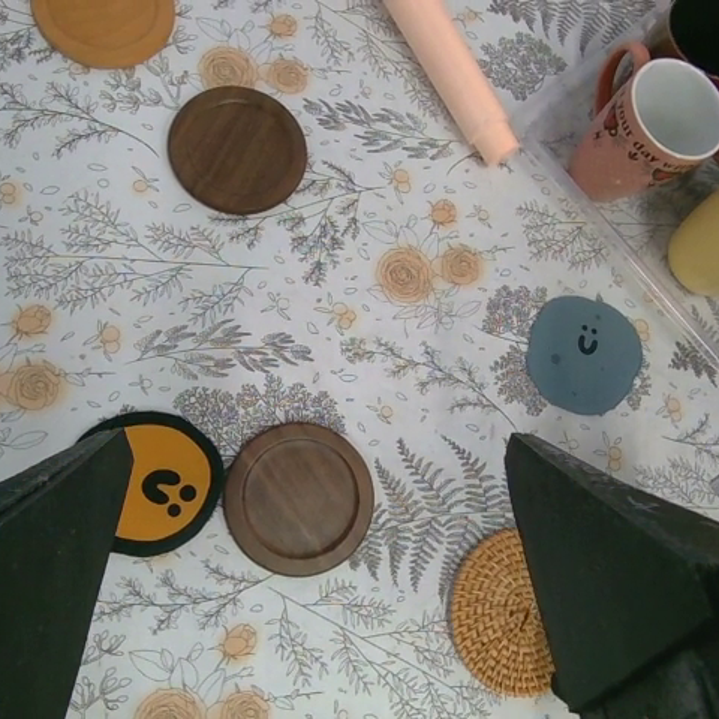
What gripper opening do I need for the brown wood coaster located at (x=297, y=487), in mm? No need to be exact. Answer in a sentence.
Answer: The width across the brown wood coaster located at (x=297, y=487) works out to 88 mm.
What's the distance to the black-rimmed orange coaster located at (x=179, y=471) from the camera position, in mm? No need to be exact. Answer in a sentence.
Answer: The distance between the camera and the black-rimmed orange coaster located at (x=179, y=471) comes out to 374 mm.
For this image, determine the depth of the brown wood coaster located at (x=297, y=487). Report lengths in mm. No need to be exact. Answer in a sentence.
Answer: The brown wood coaster located at (x=297, y=487) sits 382 mm from the camera.
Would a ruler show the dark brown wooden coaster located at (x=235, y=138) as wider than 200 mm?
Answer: No.
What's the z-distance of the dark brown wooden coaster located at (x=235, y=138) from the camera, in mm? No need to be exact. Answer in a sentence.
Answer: From the lens, the dark brown wooden coaster located at (x=235, y=138) is about 420 mm away.
